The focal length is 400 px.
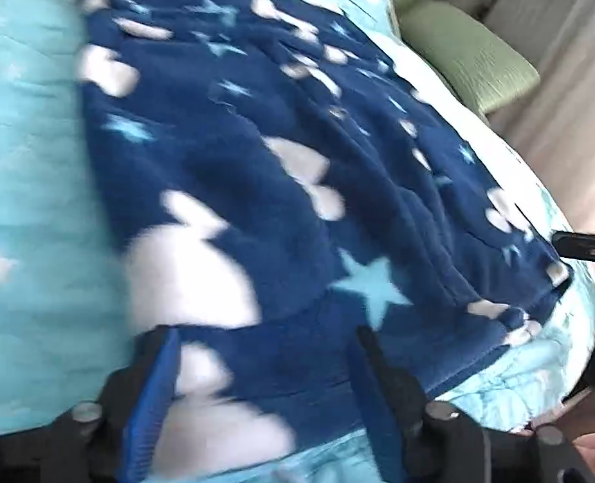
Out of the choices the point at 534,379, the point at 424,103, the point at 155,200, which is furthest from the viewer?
the point at 424,103

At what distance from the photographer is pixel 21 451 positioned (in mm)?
61

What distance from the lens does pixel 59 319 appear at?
14.8 centimetres

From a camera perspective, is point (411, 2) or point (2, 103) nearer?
point (2, 103)

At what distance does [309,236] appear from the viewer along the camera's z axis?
0.693 feet

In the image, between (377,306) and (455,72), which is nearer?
(377,306)

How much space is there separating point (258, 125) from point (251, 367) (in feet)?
0.60

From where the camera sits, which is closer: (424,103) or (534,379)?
(534,379)

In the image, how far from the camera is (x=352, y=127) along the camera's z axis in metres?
0.32

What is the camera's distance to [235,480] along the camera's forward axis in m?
0.13

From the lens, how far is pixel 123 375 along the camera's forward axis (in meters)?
0.09

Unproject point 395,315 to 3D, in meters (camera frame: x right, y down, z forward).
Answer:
(0.054, 0.040, 0.213)

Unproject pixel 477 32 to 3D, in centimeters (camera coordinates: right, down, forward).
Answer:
(62.9, -70.7, 113.8)

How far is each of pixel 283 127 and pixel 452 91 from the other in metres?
1.05

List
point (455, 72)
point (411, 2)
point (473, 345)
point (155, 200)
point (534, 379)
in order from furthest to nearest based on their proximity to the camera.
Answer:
point (411, 2)
point (455, 72)
point (534, 379)
point (473, 345)
point (155, 200)

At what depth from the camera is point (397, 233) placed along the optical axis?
0.25 m

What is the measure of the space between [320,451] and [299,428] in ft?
0.10

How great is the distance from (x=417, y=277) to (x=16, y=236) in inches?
8.86

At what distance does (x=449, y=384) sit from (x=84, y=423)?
17.9 cm

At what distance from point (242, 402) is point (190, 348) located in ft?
0.09

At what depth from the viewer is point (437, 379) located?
0.17m

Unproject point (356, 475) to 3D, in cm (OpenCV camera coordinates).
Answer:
(2.8, 10.5, 15.7)

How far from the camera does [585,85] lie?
0.98 meters
